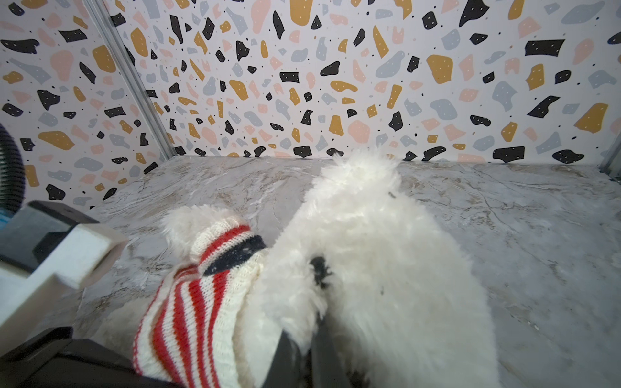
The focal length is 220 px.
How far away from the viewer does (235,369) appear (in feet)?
0.352

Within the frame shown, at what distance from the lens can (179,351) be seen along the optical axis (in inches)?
5.24

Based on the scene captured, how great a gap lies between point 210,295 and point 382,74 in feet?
1.724

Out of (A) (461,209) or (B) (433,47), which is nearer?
(A) (461,209)

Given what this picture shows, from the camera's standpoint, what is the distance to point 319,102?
0.571 m

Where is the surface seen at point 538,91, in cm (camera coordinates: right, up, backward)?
(45.1, 18.1, -42.2)

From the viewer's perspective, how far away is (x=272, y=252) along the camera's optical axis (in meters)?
0.109

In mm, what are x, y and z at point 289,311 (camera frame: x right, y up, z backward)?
(-6, -39, -76)

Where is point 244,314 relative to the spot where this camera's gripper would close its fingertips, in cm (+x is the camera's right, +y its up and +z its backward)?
(-3.2, -1.0, -2.1)

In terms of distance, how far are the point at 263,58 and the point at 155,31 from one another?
326 mm

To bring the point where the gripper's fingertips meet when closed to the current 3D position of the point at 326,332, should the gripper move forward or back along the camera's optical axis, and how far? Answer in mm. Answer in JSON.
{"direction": "back", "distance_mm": 19}

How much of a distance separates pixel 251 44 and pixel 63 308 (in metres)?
0.605

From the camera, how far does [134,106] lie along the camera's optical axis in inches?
28.07

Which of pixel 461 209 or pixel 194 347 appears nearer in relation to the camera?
pixel 194 347

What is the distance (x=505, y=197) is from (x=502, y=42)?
26.9 cm

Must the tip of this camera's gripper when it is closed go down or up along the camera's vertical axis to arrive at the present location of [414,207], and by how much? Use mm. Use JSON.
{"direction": "up", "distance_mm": 43}

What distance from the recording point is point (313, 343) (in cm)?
7.2

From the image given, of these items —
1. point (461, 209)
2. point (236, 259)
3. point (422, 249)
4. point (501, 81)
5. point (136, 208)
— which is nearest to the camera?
point (422, 249)

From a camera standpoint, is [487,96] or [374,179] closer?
[374,179]

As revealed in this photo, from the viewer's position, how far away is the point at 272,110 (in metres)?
0.622

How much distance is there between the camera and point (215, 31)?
557 mm

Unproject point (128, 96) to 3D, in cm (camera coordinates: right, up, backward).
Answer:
(-56.4, 28.5, -69.7)

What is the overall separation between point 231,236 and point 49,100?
0.739 metres

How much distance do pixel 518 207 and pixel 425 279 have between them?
16.43 inches

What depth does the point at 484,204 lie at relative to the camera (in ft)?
1.252

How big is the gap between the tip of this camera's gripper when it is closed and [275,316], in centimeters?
1.9

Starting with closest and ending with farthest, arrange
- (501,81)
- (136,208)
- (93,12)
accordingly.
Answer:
(501,81) → (136,208) → (93,12)
